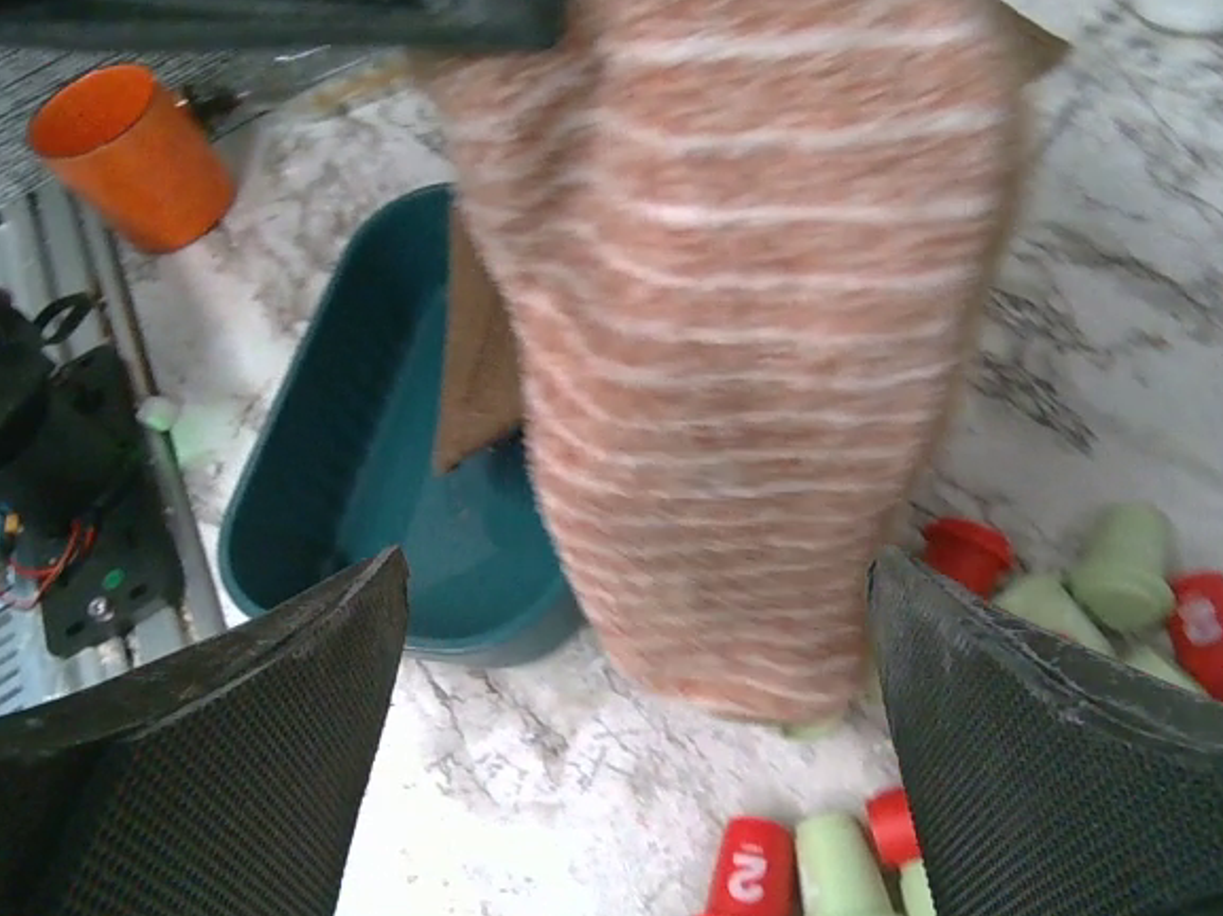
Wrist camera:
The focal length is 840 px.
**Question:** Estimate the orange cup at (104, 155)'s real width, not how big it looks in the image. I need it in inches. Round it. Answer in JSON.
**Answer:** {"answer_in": 3}

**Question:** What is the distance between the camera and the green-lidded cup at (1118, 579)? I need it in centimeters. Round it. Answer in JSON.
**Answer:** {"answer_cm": 30}

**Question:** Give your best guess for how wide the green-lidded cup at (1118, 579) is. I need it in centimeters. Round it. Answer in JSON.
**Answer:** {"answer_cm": 3}

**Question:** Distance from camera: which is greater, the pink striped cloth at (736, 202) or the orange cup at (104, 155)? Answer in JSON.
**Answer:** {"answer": "orange cup"}

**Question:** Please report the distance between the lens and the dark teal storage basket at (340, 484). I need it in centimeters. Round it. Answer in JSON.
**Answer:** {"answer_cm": 42}

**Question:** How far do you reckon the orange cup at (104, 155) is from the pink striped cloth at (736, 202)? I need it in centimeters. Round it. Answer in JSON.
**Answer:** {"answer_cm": 49}

